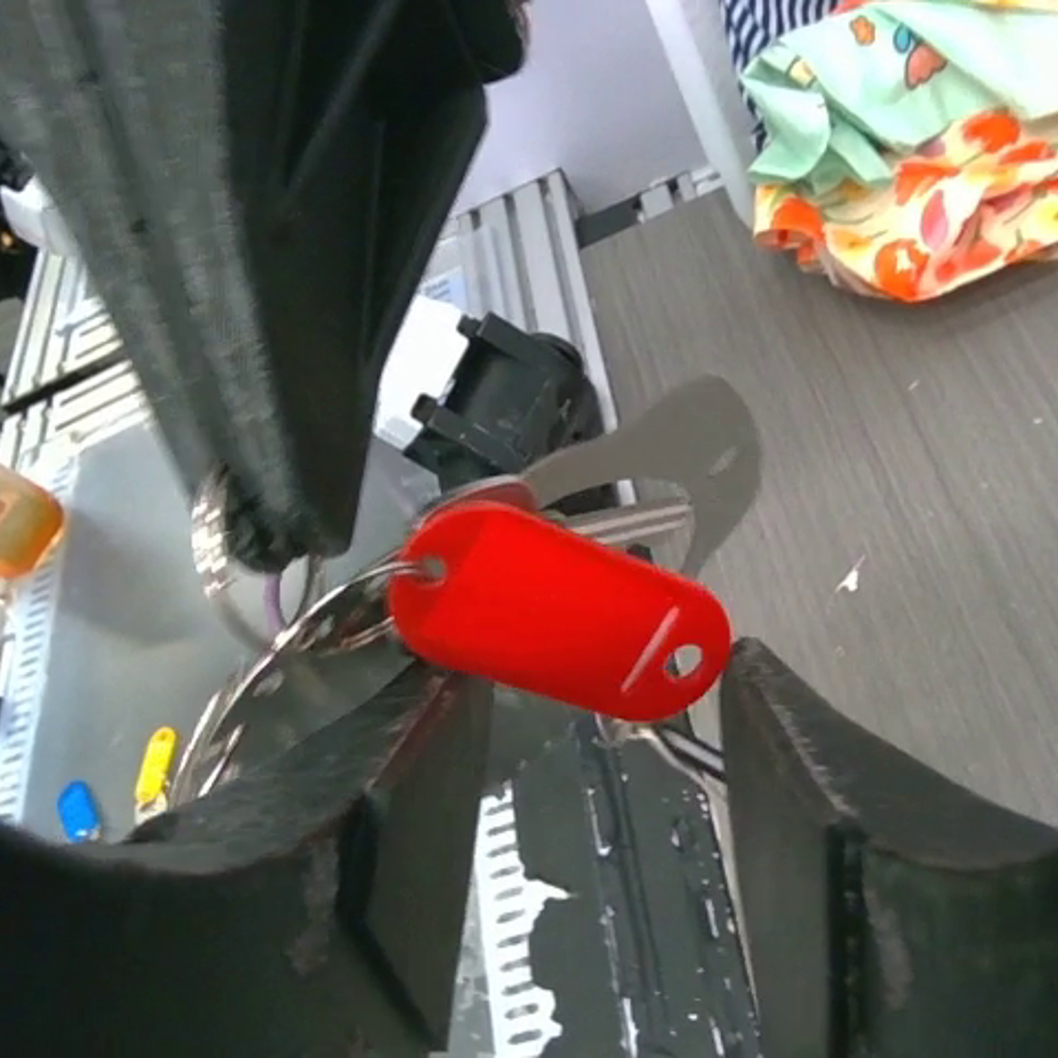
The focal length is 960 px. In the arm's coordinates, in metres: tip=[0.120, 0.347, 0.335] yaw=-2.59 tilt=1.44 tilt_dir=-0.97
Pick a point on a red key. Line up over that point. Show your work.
Red key: pixel (538, 611)
Spot straight below the gripper: (601, 656)
Offset right in the image ≈ 0.003 m
Offset up in the image ≈ -0.008 m (as if seen from straight overhead; perspective puts the point's pixel above the landing spot)
Image right, in the arm's axes = (cos(yaw), sin(yaw)) = (cos(-2.59), sin(-2.59)) = (-0.852, -0.524)
Image up, in the arm's axes = (-sin(yaw), cos(yaw)) = (0.524, -0.852)
Move = offset right * image right + offset up * image up = 0.003 * (-0.852, -0.524) + (-0.008) * (0.524, -0.852) = (-0.007, 0.005) m
Target = tip + move = (0.120, 0.347) + (-0.007, 0.005) = (0.113, 0.352) m
Length of the move = sqrt((-0.007)^2 + 0.005^2) = 0.009 m
Lined up before moving (within 0.02 m)? 0.009 < 0.02, so yes
